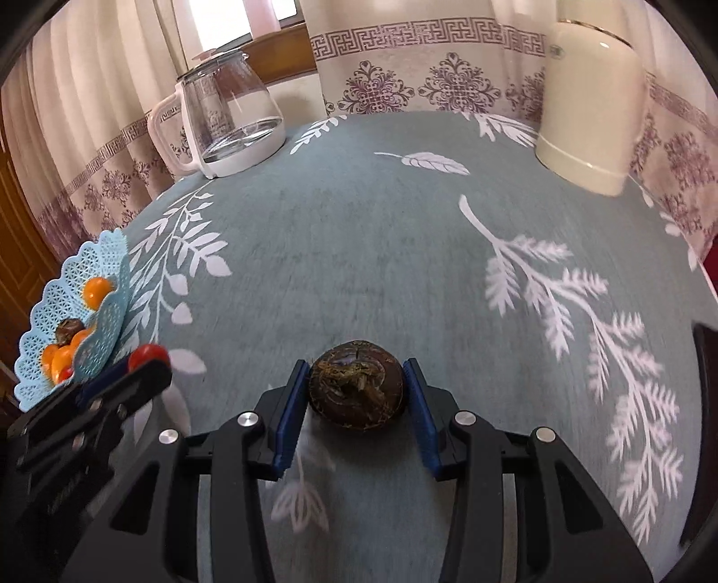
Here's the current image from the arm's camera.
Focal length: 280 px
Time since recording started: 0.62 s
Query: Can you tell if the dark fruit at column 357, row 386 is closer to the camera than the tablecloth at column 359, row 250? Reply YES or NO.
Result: YES
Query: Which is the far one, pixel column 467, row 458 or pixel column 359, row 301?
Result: pixel column 359, row 301
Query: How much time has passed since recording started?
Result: 0.62 seconds have passed since recording started.
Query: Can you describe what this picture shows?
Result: A black gripper with blue pads holds a dark, round, fruit-like object over a table with a grey-blue leaf-patterned cloth, with a basket of small orange and red items, a glass pitcher and a cream container around it.
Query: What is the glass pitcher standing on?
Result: The glass pitcher is standing on the table, which is covered with a leaf-patterned cloth.
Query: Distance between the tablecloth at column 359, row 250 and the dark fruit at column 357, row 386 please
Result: approximately 108 millimeters
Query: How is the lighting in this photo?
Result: Soft daylight, brightest at the window
